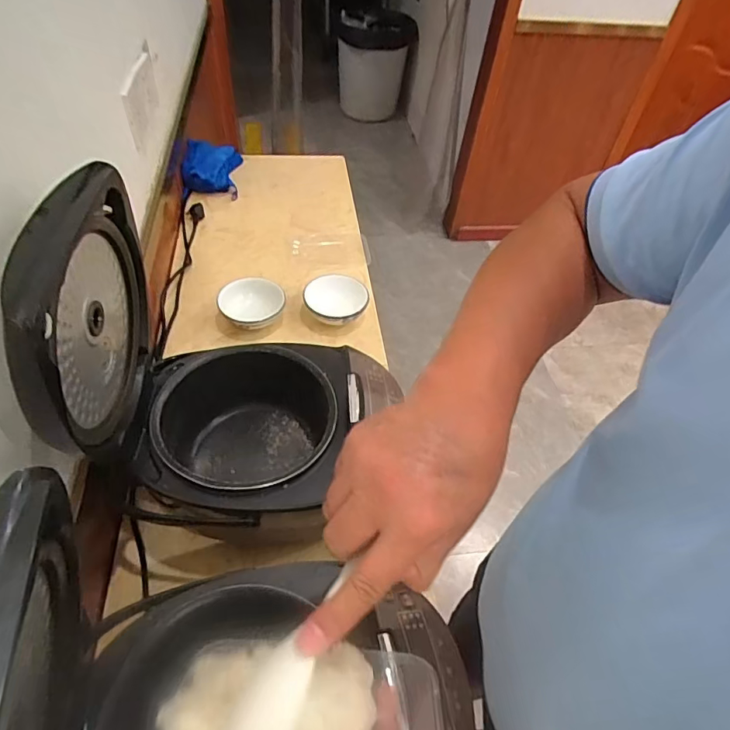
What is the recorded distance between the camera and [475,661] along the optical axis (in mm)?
763

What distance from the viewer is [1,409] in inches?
15.61

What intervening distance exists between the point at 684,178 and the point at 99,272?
1.646 feet

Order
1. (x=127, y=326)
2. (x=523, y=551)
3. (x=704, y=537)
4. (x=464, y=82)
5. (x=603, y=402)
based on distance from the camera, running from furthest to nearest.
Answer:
1. (x=464, y=82)
2. (x=603, y=402)
3. (x=127, y=326)
4. (x=523, y=551)
5. (x=704, y=537)

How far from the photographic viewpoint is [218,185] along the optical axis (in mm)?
1167

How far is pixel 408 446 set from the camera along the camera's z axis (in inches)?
10.30

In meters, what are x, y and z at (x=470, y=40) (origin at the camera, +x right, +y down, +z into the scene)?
(0.429, -1.321, 1.990)

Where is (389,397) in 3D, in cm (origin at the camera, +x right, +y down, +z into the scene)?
(2.9, 3.9, 58.9)

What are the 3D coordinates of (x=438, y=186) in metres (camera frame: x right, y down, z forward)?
(0.389, -0.942, 2.582)

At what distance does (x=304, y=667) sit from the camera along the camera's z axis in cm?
25.0

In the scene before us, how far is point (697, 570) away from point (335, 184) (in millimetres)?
1186

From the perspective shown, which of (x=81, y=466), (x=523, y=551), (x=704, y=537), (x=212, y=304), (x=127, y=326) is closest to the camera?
(x=704, y=537)

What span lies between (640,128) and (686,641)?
2617 mm

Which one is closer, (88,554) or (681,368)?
(681,368)

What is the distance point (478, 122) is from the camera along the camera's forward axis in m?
2.285

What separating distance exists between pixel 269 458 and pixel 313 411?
0.084m

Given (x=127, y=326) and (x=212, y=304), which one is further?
(x=212, y=304)

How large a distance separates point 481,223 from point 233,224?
74.30 inches

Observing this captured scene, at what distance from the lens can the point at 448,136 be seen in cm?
230.2

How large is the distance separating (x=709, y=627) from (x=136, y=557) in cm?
59.4

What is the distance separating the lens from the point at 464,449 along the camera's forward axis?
26.7cm

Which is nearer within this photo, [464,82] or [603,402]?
[603,402]

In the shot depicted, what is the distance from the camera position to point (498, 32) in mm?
1949
